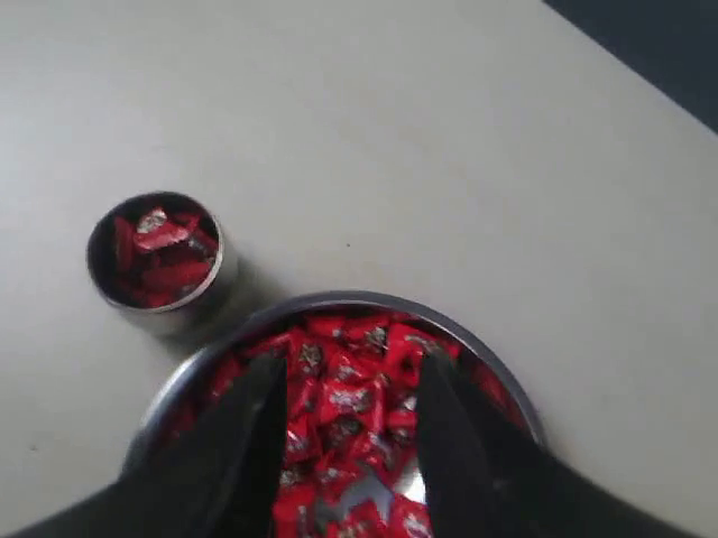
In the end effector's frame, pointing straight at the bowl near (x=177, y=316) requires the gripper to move down.
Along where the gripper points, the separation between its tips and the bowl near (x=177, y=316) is 0.156m.
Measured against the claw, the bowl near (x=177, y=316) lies left.
